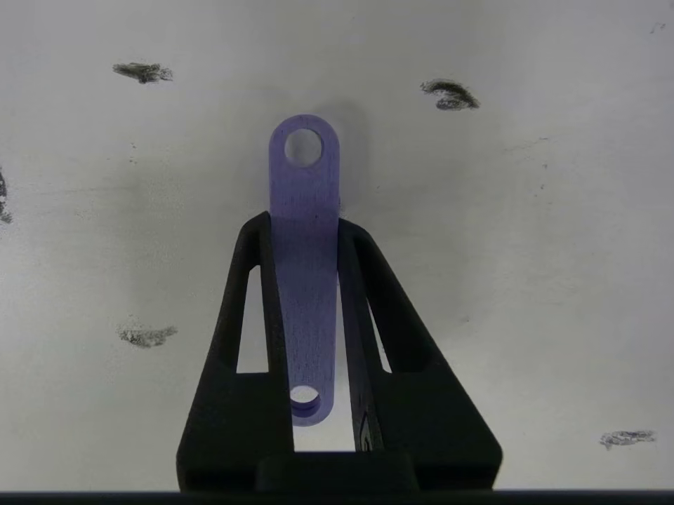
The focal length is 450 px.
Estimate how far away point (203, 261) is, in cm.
13.8
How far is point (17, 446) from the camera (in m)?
0.151
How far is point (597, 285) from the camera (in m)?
0.141
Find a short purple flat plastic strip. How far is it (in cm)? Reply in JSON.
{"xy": [304, 204], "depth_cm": 11.6}
